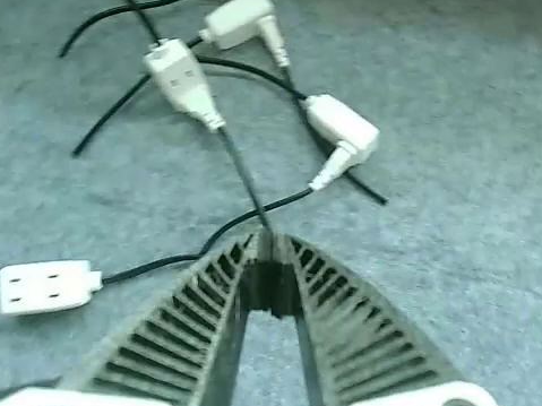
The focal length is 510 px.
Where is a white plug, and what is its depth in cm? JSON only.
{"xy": [35, 287], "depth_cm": 30.9}
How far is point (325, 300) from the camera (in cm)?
10.4
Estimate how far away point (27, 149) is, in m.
0.366
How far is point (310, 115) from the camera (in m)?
0.358
